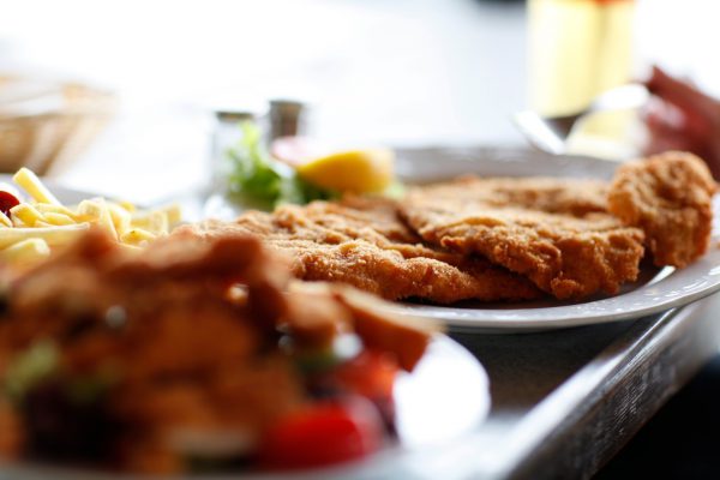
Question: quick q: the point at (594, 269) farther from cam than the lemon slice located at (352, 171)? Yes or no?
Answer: No

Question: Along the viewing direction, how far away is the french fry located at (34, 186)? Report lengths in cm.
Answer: Around 64.4 cm

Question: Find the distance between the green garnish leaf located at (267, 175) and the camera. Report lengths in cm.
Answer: Around 89.5 cm

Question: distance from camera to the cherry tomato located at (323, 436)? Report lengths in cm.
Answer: Around 44.2 cm

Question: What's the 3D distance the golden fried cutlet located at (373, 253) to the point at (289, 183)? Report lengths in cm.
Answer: Around 28.3 cm

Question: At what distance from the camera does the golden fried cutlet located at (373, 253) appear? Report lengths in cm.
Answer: Around 61.2 cm

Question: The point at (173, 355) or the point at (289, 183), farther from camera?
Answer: The point at (289, 183)

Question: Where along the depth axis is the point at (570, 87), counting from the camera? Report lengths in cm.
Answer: Around 108.8 cm

